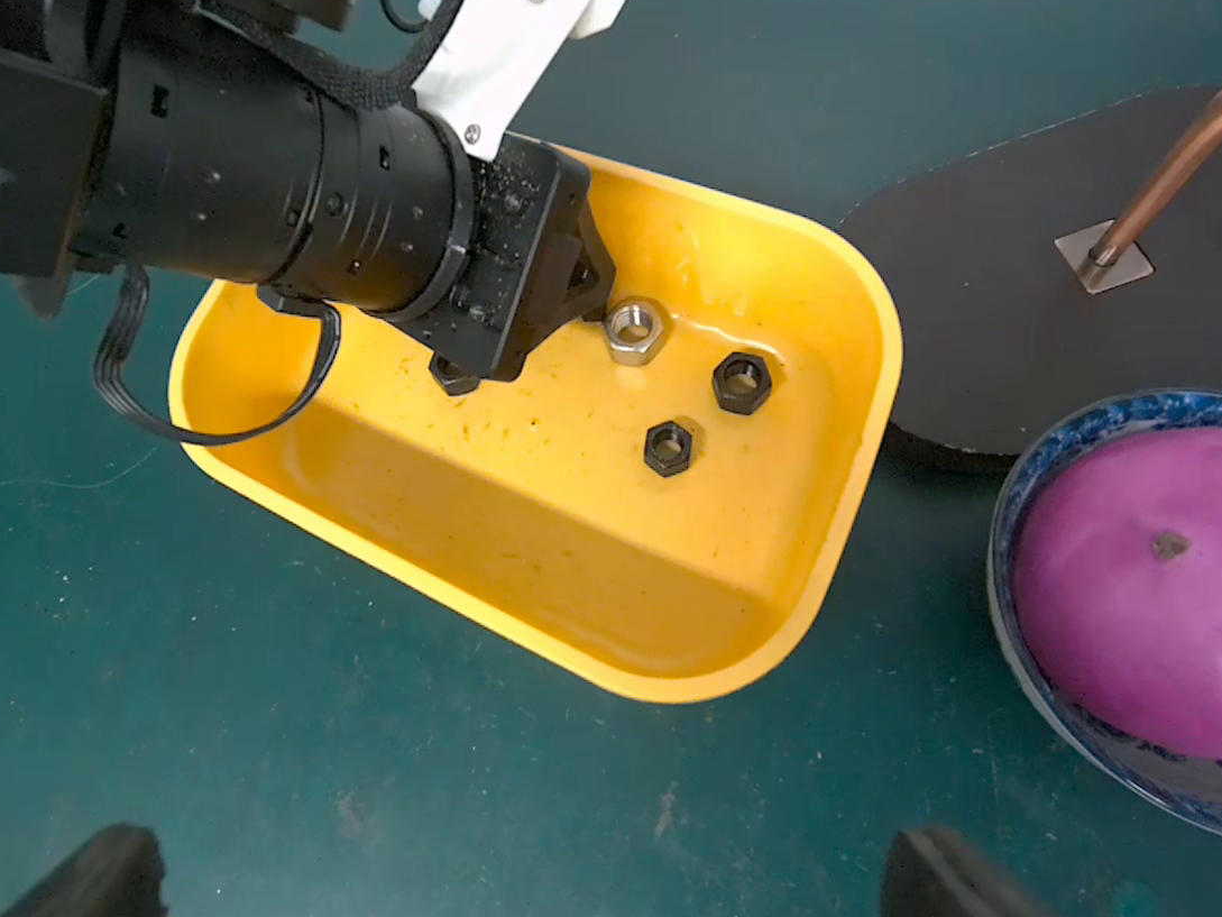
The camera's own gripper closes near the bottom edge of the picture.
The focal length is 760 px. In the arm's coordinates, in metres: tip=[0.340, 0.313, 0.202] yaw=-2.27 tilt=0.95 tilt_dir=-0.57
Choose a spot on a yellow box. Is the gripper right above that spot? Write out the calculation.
Yellow box: pixel (573, 579)
Where the gripper would land: (596, 870)
Gap right in the picture ≈ -0.004 m
Gap up in the picture ≈ 0.093 m
Picture right, in the arm's axes = (cos(yaw), sin(yaw)) = (cos(-2.27), sin(-2.27)) = (-0.644, -0.765)
Picture up, in the arm's axes = (-sin(yaw), cos(yaw)) = (0.765, -0.644)
Move = gap right * picture right + gap up * picture up = -0.004 * (-0.644, -0.765) + 0.093 * (0.765, -0.644) = (0.074, -0.057) m
New position = tip + move = (0.340, 0.313) + (0.074, -0.057) = (0.414, 0.256) m
Distance to move = sqrt(0.074^2 + (-0.057)^2) = 0.093 m
Lined up (within 0.02 m)? 0.093 >= 0.02, so no
